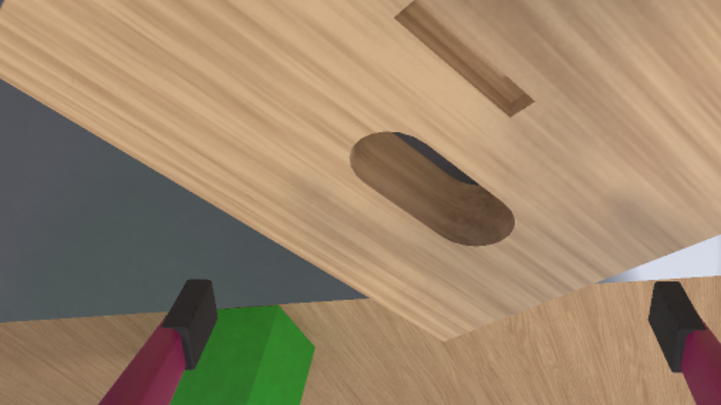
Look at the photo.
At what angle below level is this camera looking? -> Approx. 38°
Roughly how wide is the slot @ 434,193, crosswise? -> Approx. 0.03 metres
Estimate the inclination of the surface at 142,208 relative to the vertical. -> Approx. 90°
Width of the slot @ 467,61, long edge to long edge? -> Approx. 0.01 metres
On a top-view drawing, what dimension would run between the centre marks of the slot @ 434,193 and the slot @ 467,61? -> Approx. 0.06 metres
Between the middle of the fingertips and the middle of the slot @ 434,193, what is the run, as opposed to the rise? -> Approx. 0.05 metres
